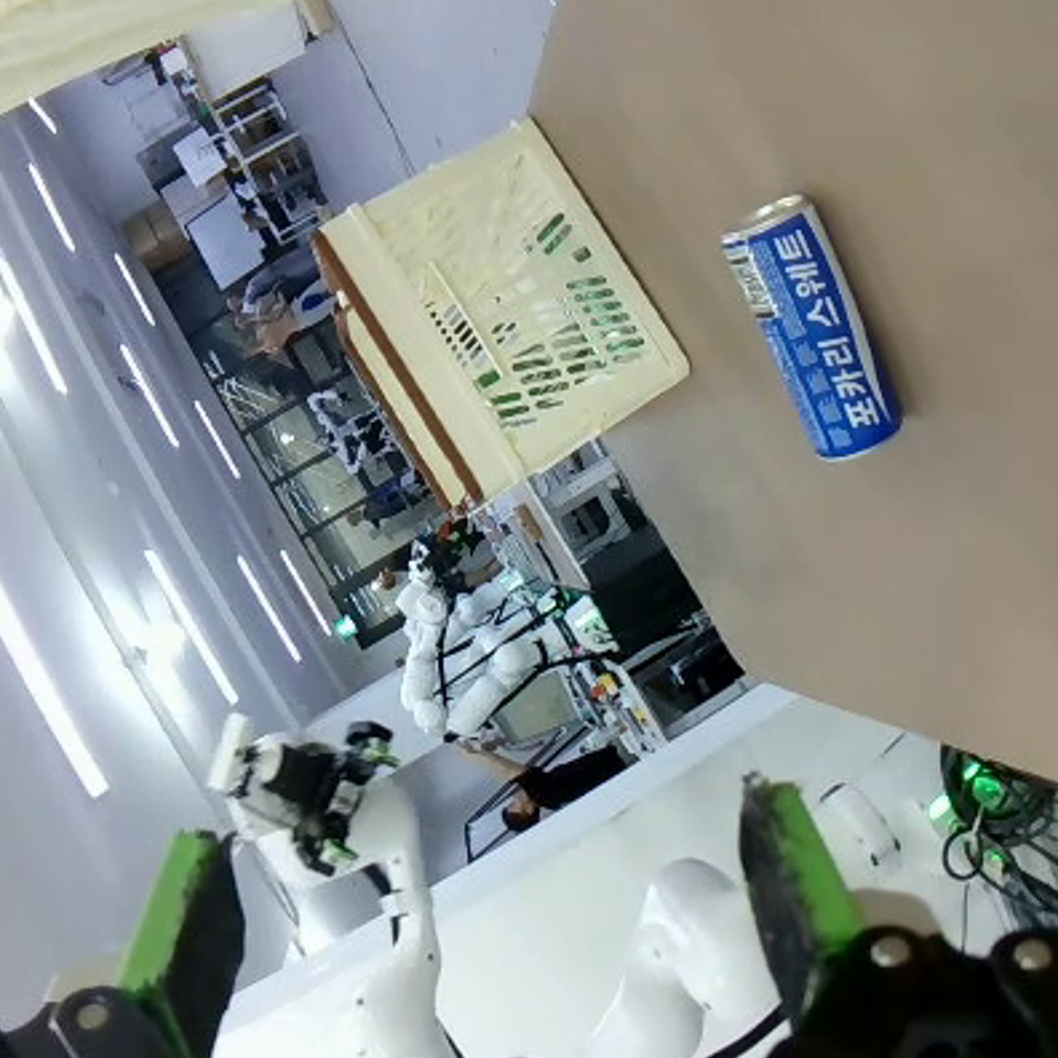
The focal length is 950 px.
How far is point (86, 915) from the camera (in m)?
2.757
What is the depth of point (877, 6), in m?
0.319
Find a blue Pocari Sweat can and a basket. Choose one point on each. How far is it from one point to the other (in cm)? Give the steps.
Blue Pocari Sweat can: pixel (781, 257), depth ≈ 44.6 cm
Basket: pixel (503, 332), depth ≈ 72.6 cm
Difference in the image plane ≈ 14.0 cm
Depth difference = 72.6 - 44.6 = 28.0 cm
Straight-line distance = sqrt(difference in the image plane^2 + depth difference^2) = sqrt(14.0^2 + 28.0^2) = 31.3 cm
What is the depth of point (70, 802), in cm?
309.4
